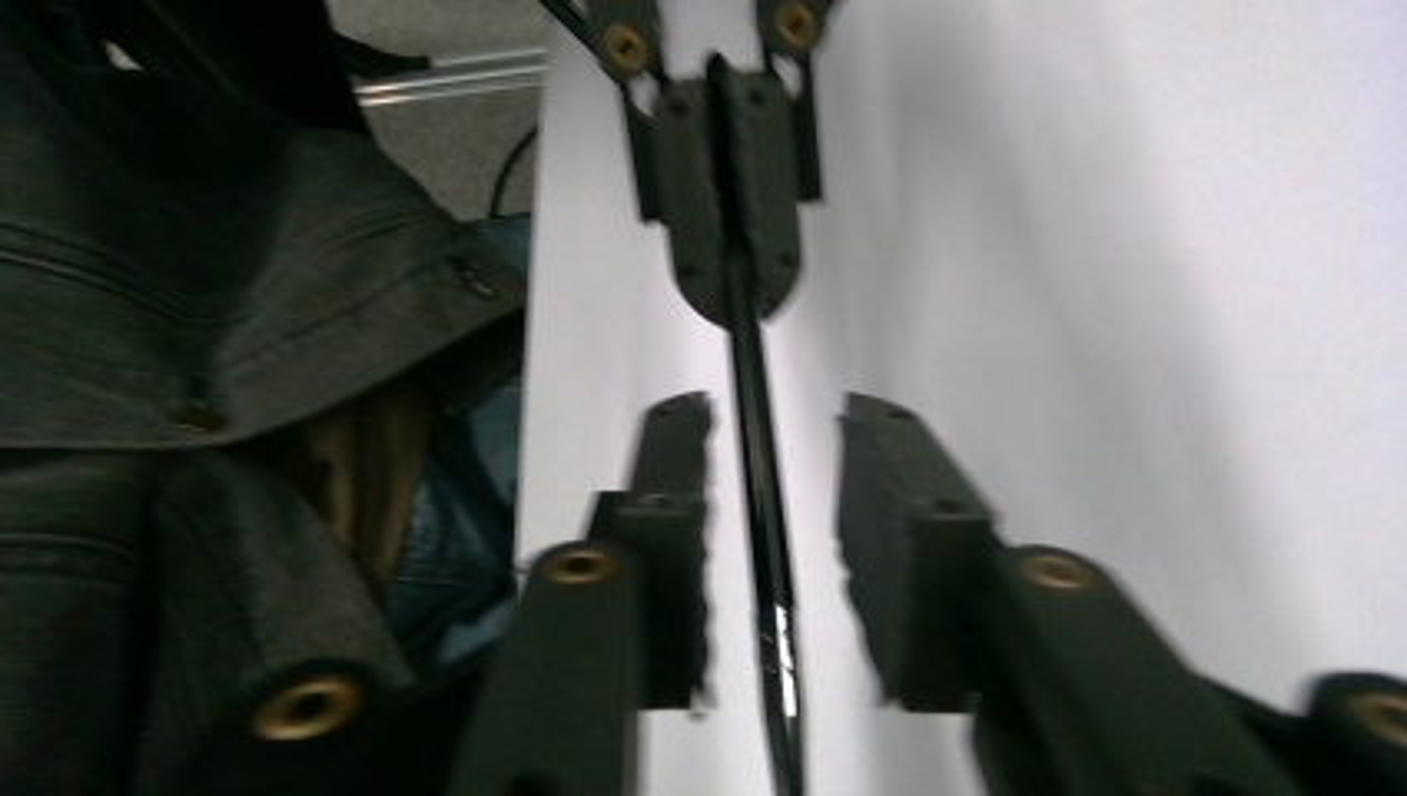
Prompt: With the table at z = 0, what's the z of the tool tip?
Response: 7.9 cm

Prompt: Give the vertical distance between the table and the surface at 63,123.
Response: 3.5 cm

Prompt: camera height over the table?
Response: 18.5 cm

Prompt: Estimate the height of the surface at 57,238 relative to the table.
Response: 3.1 cm

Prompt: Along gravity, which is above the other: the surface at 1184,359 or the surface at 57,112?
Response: the surface at 57,112

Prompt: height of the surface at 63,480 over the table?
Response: 1.8 cm

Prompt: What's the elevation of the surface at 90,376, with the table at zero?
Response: 1.7 cm

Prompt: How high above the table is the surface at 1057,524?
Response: 0.0 cm

